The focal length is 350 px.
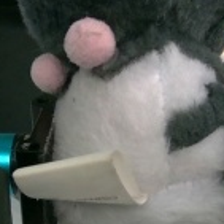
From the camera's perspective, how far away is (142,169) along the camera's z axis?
0.250ft

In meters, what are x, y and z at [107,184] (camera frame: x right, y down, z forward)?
(-0.001, 0.014, 0.069)

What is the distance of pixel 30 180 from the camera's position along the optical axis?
7.4cm

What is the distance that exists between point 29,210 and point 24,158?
0.041 ft

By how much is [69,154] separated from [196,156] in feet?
0.10

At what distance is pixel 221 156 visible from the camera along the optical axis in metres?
0.08

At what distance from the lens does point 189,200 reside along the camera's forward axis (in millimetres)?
80

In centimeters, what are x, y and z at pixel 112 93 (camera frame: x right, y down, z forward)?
(0.0, -0.4, 7.7)

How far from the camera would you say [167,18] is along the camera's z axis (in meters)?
0.08

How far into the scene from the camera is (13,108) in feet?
0.88

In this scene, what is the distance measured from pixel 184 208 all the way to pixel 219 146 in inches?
0.64

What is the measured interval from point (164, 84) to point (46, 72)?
31mm

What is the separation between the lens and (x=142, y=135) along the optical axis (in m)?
0.07

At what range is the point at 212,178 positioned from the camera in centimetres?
8.2
